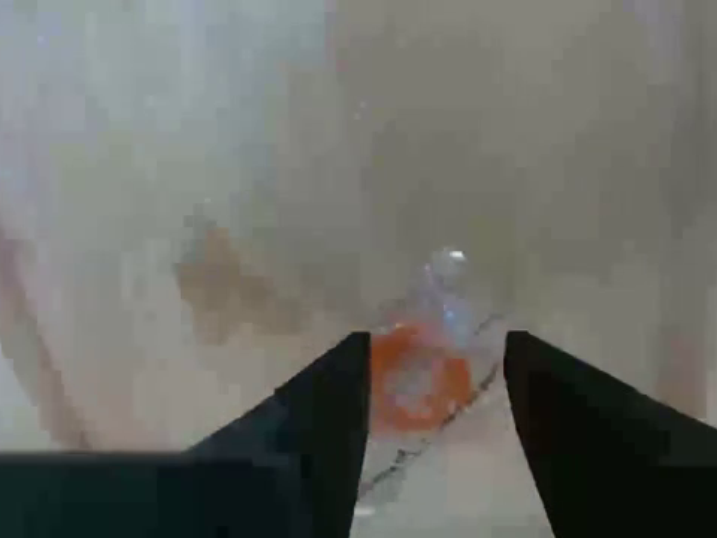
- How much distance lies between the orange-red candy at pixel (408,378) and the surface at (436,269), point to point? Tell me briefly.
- Best guess: 1.2 in.
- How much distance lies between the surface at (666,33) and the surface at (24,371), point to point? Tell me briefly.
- Best guess: 6.4 in.
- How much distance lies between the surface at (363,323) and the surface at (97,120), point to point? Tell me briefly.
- Best guess: 2.7 in.
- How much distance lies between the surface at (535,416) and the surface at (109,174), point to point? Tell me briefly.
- Best guess: 3.8 in.
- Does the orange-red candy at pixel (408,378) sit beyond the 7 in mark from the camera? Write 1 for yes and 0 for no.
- 0
